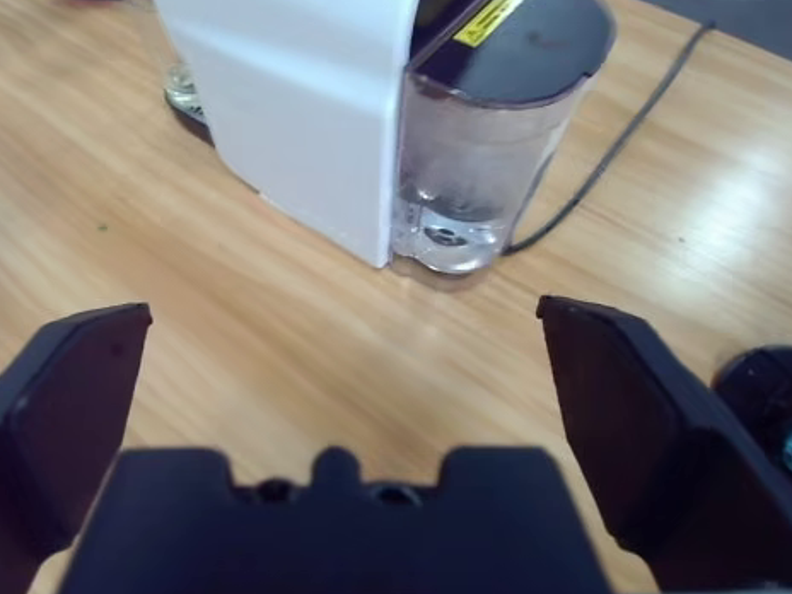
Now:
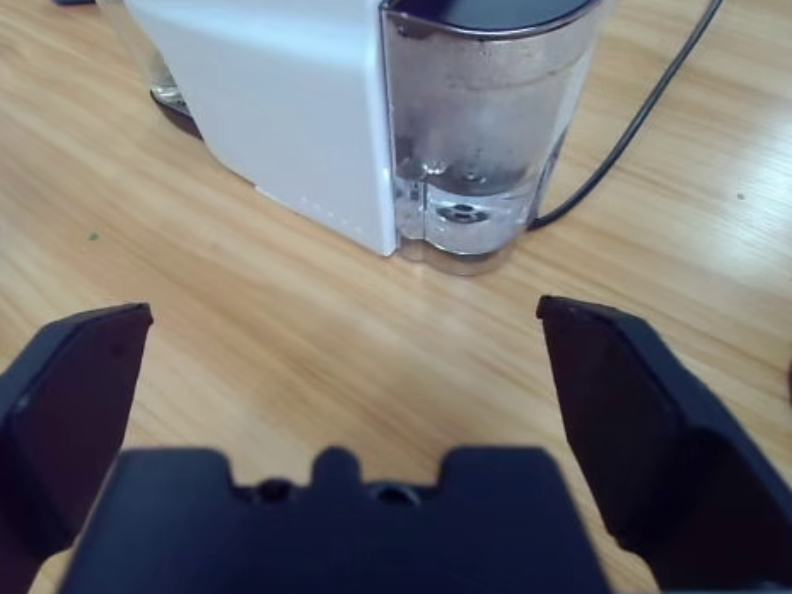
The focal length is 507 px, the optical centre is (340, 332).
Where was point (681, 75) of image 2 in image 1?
[642, 130]
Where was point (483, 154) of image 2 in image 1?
[473, 192]
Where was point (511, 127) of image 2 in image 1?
[500, 173]
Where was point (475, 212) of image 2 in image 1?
[456, 237]
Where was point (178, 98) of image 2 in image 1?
[192, 103]
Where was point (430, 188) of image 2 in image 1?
[424, 212]
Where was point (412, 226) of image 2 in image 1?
[403, 244]
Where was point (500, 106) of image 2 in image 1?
[493, 157]
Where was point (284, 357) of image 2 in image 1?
[282, 352]
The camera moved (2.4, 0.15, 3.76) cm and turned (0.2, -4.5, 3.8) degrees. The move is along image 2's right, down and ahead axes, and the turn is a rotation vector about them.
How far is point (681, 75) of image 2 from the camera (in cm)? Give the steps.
Same point in image 1: (642, 130)
Lens distortion: small
Corrected for the turn = (642, 130) rotated by (-0.2, 4.5, -3.8) degrees = (683, 100)
Parallax in y = 100 - 75 = 25 px
Pixels from centre = 100 - 332 = -232 px
Depth = (focal length * move down - pixels from centre * move ahead) / parallax = (507 * 0.15 - (-232) * 3.76) / 25 = (76.05 - (-872.32)) / 25 = 948.37 / 25 = 37.9 cm
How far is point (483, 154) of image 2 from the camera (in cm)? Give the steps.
Same point in image 1: (473, 192)
Lens distortion: small
Corrected for the turn = (473, 192) rotated by (-0.2, 4.5, -3.8) degrees = (507, 181)
Parallax in y = 181 - 154 = 27 px
Pixels from centre = 181 - 332 = -151 px
Depth = (focal length * move down - pixels from centre * move ahead) / parallax = (507 * 0.15 - (-151) * 3.76) / 27 = (76.05 - (-567.76)) / 27 = 643.81 / 27 = 23.8 cm
